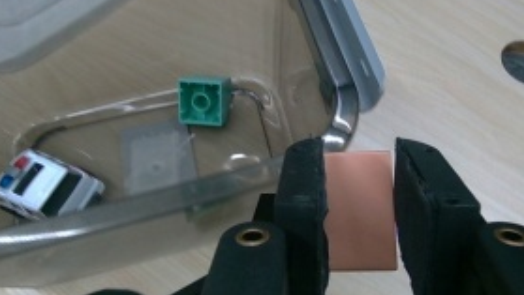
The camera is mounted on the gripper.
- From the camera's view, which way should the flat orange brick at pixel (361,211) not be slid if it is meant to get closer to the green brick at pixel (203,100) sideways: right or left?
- Right
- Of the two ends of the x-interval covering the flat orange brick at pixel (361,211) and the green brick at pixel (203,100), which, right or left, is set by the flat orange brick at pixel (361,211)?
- Right
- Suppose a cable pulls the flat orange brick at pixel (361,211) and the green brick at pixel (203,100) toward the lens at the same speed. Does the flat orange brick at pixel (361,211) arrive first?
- Yes
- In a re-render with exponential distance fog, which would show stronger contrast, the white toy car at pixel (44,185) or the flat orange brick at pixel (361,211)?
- The flat orange brick
